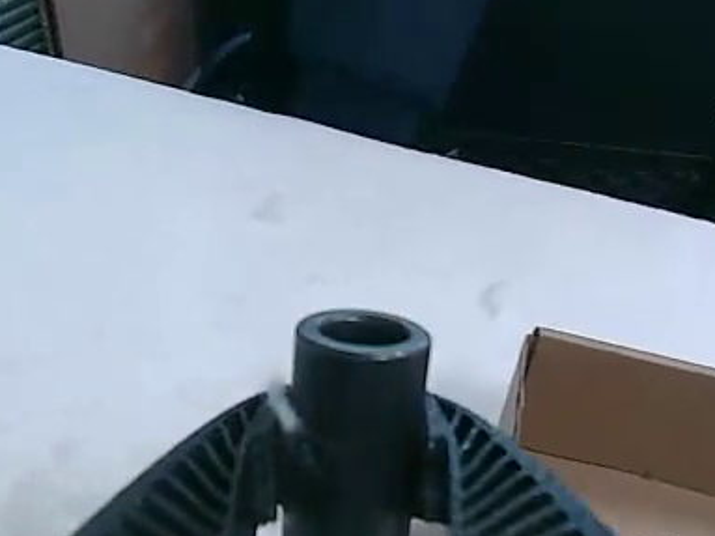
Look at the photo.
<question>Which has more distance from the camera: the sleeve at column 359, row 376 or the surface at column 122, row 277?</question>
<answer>Looks like the surface at column 122, row 277.</answer>
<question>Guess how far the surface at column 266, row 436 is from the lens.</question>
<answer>124 millimetres or so.</answer>
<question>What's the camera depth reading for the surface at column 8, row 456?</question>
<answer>260 millimetres from the camera.</answer>
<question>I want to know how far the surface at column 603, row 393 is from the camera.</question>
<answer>Maybe 262 millimetres.</answer>
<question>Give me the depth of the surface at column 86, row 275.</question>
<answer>Roughly 336 millimetres from the viewpoint.</answer>
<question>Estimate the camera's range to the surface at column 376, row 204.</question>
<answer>Approximately 404 millimetres.</answer>
